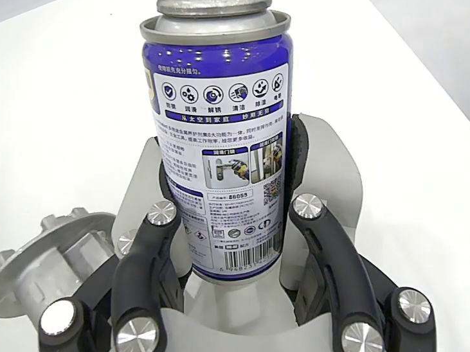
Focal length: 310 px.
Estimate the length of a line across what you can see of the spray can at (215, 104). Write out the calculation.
Real span ≈ 3.7 cm
Edge pixels: (153, 109), (289, 100)
Span in pixels = √((289 − 153)² + (109 − 100)²) = 136 px
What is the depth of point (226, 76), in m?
0.074
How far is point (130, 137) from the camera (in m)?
0.196
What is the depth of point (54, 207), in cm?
18.1
